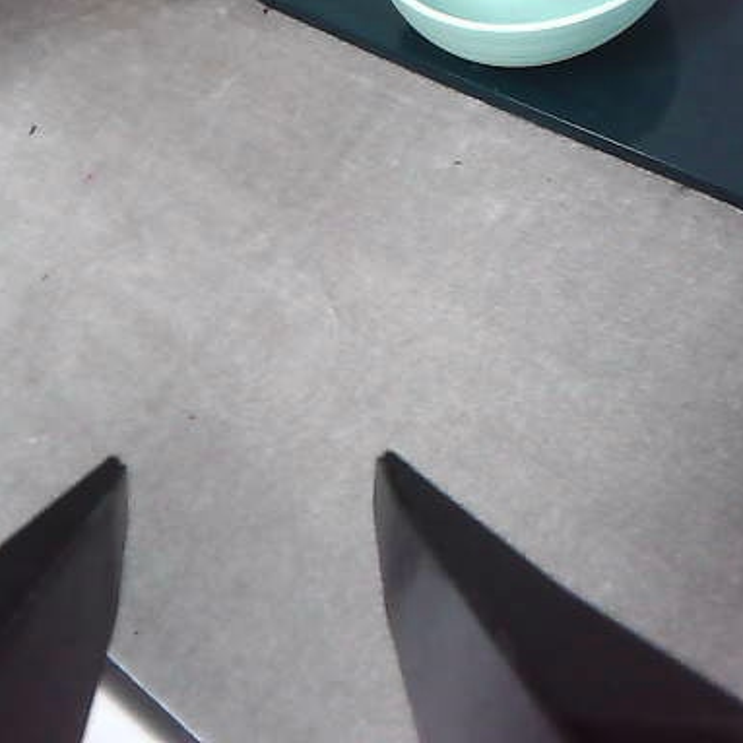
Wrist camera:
In its own frame, the gripper should go toward the dark tray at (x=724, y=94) by 17 cm right and 2 cm up.
The gripper's remaining advance to be level with the dark tray is 22 cm.
